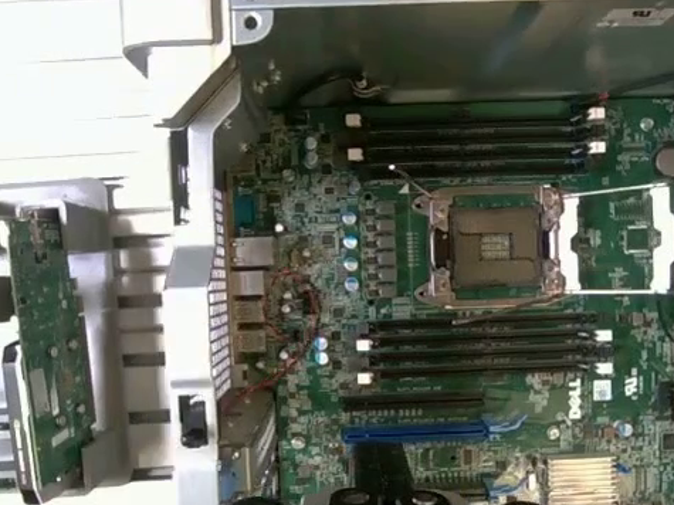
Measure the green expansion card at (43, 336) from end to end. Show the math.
Actual size ≈ 16.2 cm
Edge pixels: (31, 210), (59, 492)
Apparent size = sqrt((59 - 31)^2 + (492 - 210)^2) = 283 px
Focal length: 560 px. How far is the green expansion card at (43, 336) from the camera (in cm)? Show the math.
Distance = focal length * actual size / apparent size = 560 * 16.2 / 283 = 32.1 cm
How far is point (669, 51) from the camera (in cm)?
27.7
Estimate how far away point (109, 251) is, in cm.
37.5
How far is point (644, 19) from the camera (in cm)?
24.0
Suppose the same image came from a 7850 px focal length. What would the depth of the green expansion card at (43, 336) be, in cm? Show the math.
Distance = focal length * actual size / apparent size = 7850 * 16.2 / 283 = 449.4 cm
